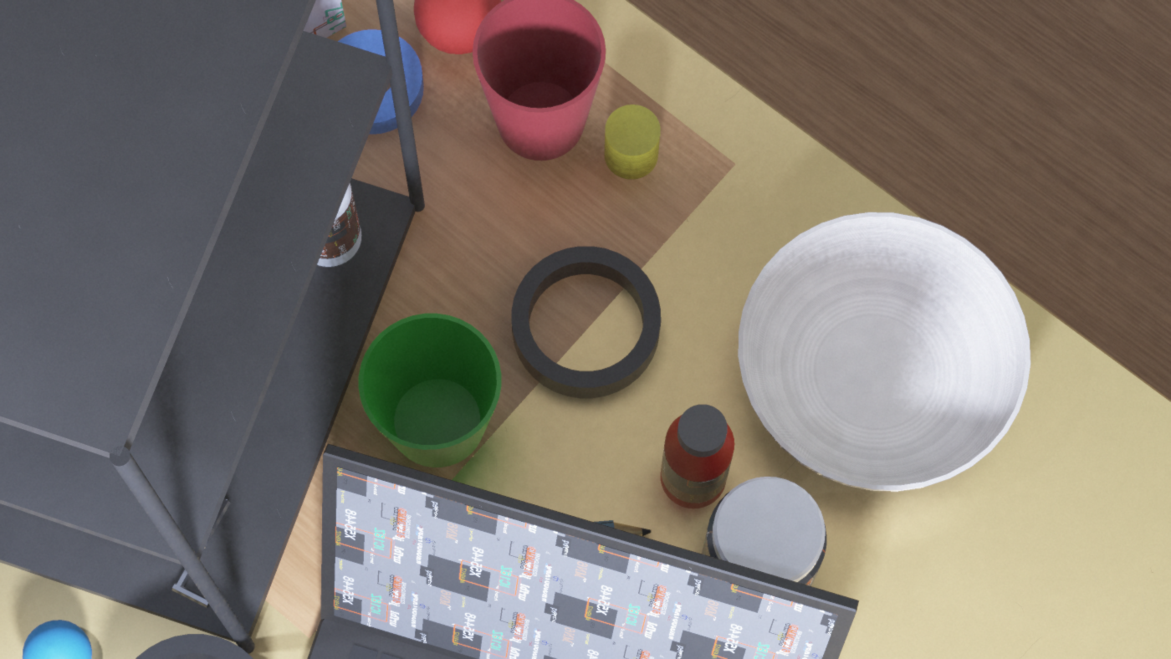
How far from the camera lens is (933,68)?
266.1 cm

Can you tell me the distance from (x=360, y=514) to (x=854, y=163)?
1.340 metres

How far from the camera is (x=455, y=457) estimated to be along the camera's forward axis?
1514 millimetres

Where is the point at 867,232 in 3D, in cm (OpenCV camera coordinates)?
(18.7, -6.4, 156.2)

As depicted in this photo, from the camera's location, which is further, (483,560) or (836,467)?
(836,467)

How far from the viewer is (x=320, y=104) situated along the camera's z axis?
1375 millimetres

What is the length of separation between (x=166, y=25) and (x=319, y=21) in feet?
1.554

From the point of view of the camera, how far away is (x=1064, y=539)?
1535 mm

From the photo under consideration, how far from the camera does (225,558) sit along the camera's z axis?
151.4cm

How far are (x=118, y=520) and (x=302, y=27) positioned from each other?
31.1cm

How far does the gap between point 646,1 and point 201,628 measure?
4.419 ft

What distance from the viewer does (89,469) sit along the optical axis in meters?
1.304

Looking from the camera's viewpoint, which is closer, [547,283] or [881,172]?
[547,283]

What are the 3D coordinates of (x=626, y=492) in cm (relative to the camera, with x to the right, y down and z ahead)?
(2.6, 10.7, 154.2)

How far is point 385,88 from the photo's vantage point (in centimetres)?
138.6

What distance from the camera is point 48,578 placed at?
1.519m

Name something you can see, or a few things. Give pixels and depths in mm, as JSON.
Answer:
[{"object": "bowl", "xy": [883, 351], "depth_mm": 1570}, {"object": "bottle", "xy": [697, 457], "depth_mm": 1448}]

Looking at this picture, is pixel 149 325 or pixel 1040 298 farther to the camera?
pixel 1040 298
